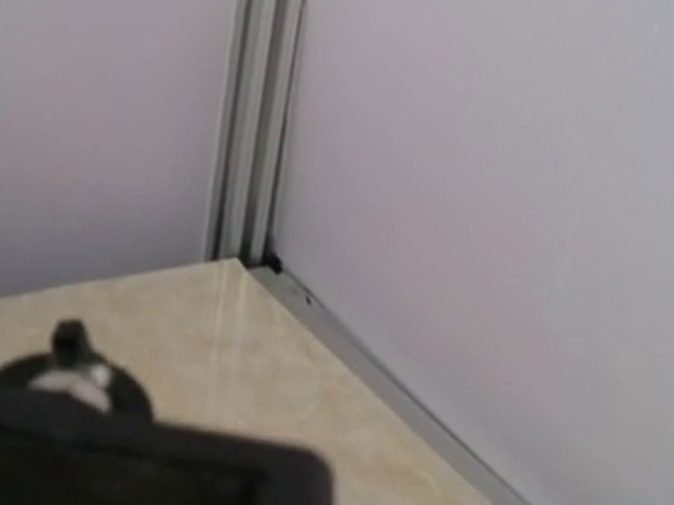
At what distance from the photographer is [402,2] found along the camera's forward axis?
505mm

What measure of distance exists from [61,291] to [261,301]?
119mm

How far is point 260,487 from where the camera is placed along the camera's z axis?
10.2cm

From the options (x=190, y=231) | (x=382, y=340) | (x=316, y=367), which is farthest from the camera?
(x=190, y=231)

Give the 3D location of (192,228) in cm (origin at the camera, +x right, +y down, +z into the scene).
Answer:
(-9.7, -1.6, 63.8)

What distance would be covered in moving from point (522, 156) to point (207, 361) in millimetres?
197

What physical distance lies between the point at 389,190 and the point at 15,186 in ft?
0.722

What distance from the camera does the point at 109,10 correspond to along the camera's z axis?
1.738 feet

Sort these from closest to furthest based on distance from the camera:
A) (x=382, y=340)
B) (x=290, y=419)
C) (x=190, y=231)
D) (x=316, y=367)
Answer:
(x=290, y=419), (x=316, y=367), (x=382, y=340), (x=190, y=231)

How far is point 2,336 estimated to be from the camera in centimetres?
49.3

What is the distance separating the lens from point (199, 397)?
48.2 centimetres

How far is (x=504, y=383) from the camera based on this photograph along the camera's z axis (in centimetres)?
48.3

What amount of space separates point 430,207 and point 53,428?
0.419 metres

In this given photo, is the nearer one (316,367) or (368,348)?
(316,367)

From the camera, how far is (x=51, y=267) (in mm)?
589

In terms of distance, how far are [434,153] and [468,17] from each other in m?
0.075

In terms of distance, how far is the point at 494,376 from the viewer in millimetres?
488

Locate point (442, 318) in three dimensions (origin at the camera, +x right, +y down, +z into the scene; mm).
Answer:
(57, 35, 516)

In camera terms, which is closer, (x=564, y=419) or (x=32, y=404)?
(x=32, y=404)

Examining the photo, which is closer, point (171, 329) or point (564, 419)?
point (564, 419)

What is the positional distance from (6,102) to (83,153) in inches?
2.43

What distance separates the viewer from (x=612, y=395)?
1.396 feet

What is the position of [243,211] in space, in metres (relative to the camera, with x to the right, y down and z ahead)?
(-0.062, -0.027, 0.632)
